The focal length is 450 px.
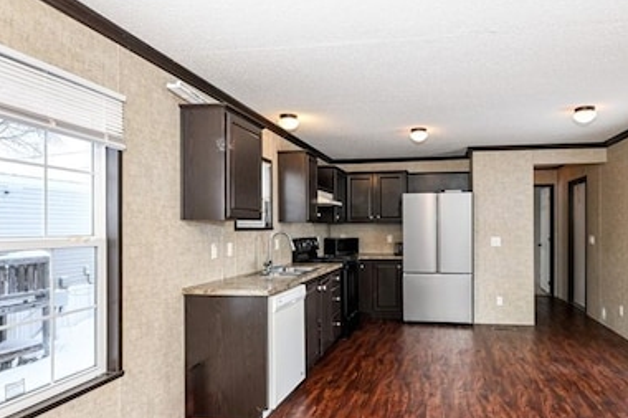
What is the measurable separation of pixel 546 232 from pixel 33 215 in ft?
27.1

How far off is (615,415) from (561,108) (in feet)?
8.73

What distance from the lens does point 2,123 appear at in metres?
2.17

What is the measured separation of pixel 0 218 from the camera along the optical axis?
2.14 metres

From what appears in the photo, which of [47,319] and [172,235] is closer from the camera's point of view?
[47,319]

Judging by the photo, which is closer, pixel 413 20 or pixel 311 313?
pixel 413 20

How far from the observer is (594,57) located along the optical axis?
276 cm

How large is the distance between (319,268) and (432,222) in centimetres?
206

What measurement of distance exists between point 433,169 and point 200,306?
4.78 m

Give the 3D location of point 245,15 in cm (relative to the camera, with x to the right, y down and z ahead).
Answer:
(-34, -102, 252)

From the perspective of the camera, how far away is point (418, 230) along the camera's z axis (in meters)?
6.12

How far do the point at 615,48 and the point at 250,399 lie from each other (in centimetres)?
333

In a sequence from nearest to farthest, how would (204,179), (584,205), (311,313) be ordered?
(204,179)
(311,313)
(584,205)

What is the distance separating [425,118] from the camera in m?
4.54

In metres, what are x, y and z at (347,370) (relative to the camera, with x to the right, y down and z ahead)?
(0.34, 1.54, 4.20)

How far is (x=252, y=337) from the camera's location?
3215 mm

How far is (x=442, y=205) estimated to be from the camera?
600 centimetres

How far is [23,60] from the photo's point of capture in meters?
2.16

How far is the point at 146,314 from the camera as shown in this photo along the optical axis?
2.91m

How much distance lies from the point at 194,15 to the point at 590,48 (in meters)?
2.34

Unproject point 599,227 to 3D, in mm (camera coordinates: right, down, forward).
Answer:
(3884, 246, 5624)

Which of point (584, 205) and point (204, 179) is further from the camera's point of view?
point (584, 205)

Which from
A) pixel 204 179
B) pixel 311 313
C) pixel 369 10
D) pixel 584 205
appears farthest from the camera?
pixel 584 205
